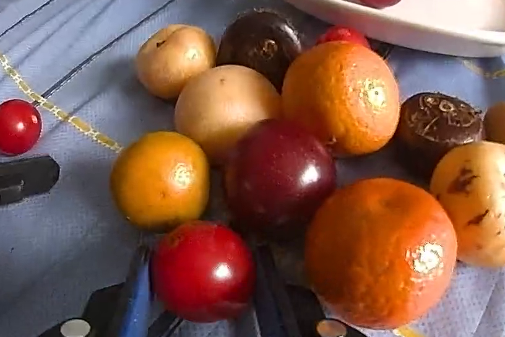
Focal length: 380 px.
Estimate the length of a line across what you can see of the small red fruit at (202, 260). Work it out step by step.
True span ≈ 3.1 cm
Edge pixels: (202, 220), (202, 322)
Apparent span = 322 − 220 = 102 px
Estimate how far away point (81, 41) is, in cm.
26.3
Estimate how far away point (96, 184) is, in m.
0.171
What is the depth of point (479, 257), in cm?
9.3
